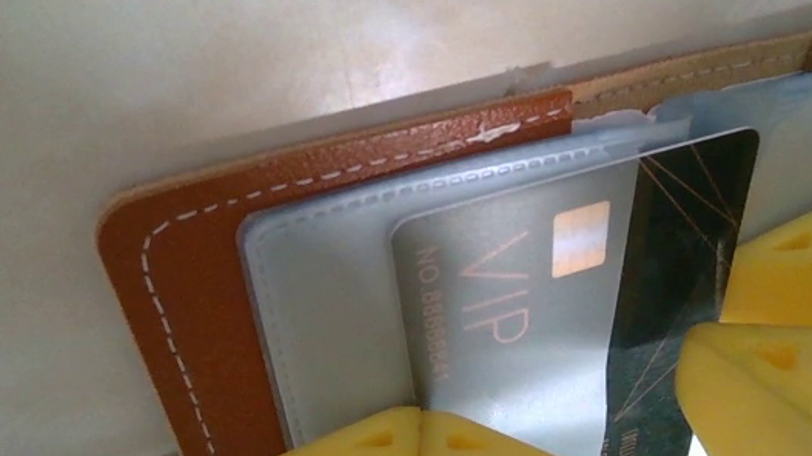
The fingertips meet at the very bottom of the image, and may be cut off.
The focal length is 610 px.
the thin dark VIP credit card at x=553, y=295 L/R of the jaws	right
